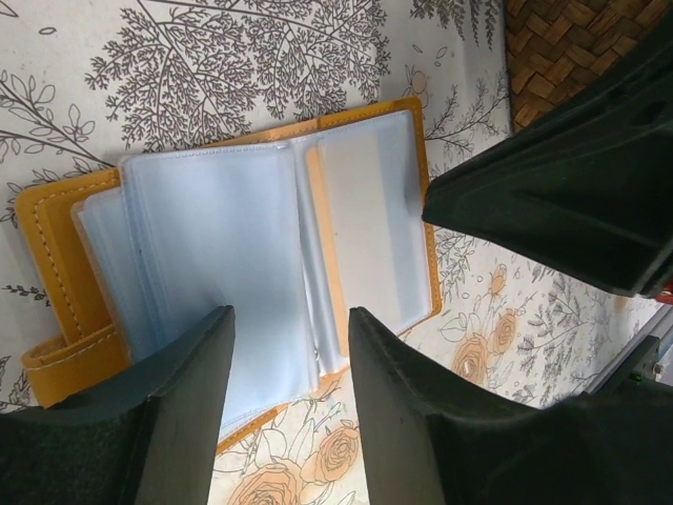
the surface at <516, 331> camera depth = 308 mm
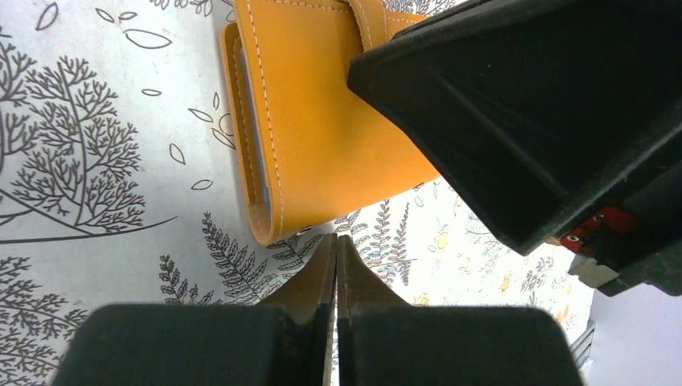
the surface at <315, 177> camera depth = 117 mm
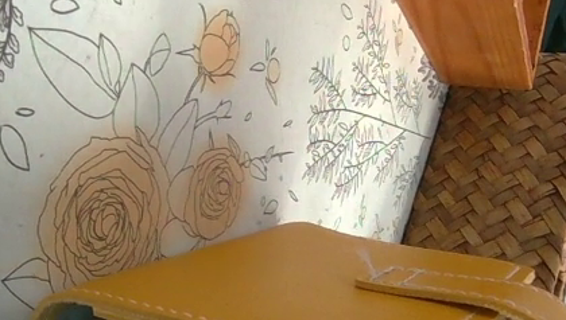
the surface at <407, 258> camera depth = 149 mm
